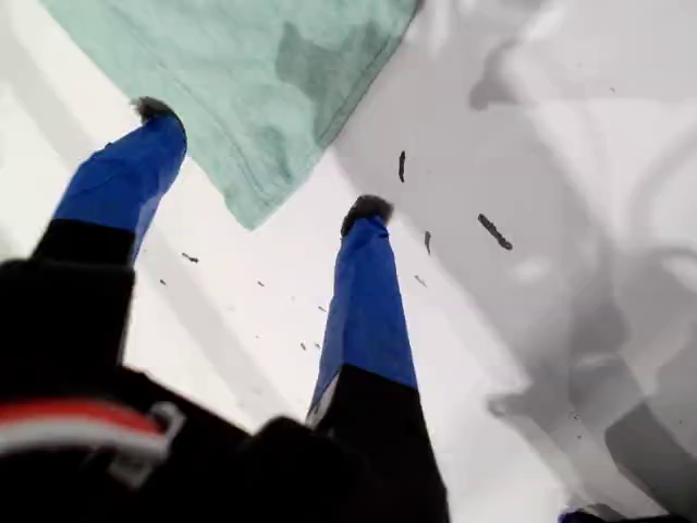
Compared with the spot at pixel 680,340, the spot at pixel 460,355 is farther from the lens by 5 centimetres.
Compared with the spot at pixel 635,234, the spot at pixel 354,124 is farther from the lens by 4 centimetres.
The 3D distance between the spot at pixel 460,355 and the spot at pixel 635,234 comes to 9 centimetres.
distance from the spot at pixel 680,340 to the spot at pixel 354,124 is roughly 14 centimetres
The estimated distance from the spot at pixel 487,337 to the spot at pixel 351,114 is 11 centimetres.
